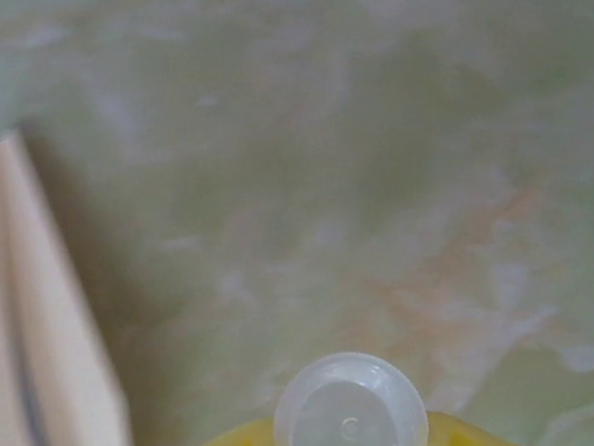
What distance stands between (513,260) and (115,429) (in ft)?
0.518

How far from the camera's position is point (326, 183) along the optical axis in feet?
0.591

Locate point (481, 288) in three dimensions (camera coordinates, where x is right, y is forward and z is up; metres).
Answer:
(0.060, 0.163, -0.021)

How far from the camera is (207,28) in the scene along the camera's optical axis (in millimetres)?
196

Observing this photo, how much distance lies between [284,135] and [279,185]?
0.71 inches

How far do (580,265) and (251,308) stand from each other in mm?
111

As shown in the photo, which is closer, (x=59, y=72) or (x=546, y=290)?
(x=546, y=290)

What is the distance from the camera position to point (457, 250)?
0.166m

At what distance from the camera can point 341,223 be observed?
0.178 metres

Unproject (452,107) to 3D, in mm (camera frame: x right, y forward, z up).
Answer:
(51, 169, 38)

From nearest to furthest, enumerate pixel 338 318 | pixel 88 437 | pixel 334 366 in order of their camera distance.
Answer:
pixel 334 366, pixel 338 318, pixel 88 437

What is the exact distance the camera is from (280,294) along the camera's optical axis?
183mm

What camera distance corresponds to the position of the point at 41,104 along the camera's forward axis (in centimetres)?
21.6

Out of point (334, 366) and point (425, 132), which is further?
point (425, 132)

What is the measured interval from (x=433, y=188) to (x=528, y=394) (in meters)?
0.073

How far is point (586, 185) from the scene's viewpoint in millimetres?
156

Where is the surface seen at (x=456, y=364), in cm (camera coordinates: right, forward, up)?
(5.2, 16.4, -4.6)

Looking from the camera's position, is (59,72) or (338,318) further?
(59,72)

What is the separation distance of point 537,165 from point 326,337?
0.090m

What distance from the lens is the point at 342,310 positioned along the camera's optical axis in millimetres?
176

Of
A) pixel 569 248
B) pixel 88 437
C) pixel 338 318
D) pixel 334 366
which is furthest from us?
pixel 88 437

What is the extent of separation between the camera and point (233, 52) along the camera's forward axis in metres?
0.193

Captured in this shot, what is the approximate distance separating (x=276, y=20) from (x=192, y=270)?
9.5cm
